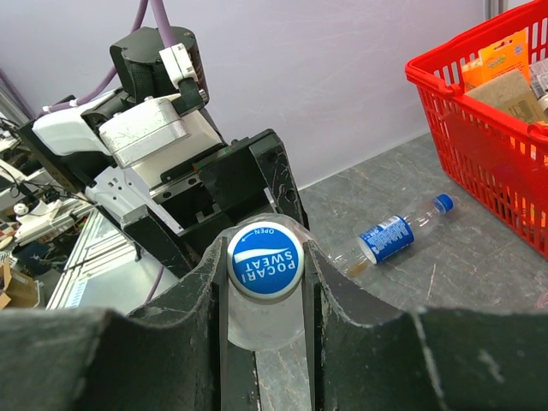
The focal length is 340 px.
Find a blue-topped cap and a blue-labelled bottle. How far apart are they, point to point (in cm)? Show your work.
Blue-topped cap: pixel (265, 252), depth ≈ 13.0 cm
Blue-labelled bottle: pixel (404, 229), depth ≈ 55.7 cm
Gap across the image ≈ 22.3 cm
Depth gap = 55.7 − 13.0 = 42.7 cm
Total distance = √(gap across the image² + depth gap²) = √(22.3² + 42.7²) = 48.2 cm
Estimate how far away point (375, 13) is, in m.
0.700
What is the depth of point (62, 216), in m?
1.284
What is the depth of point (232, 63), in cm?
71.6
